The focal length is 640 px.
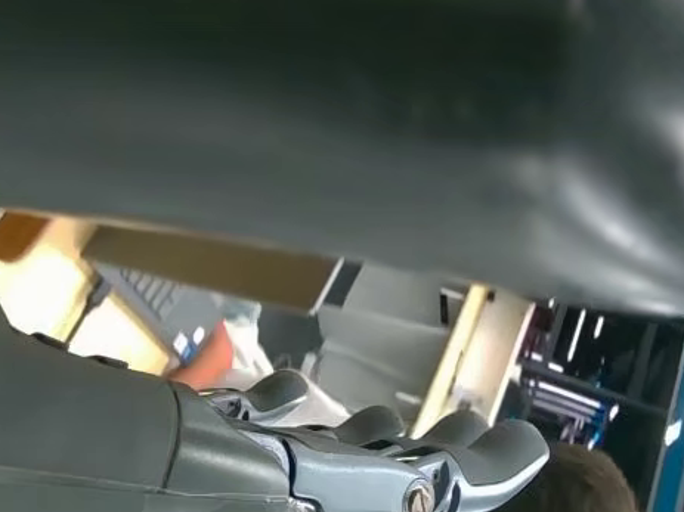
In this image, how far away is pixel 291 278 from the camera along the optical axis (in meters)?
0.423

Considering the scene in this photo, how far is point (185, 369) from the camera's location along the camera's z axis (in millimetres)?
738

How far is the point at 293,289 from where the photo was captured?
41.8 centimetres

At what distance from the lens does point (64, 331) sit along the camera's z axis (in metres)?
0.560

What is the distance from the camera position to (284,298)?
0.417 metres

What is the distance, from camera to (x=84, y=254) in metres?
0.541

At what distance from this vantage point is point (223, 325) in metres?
0.783

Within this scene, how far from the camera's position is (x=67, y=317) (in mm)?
561
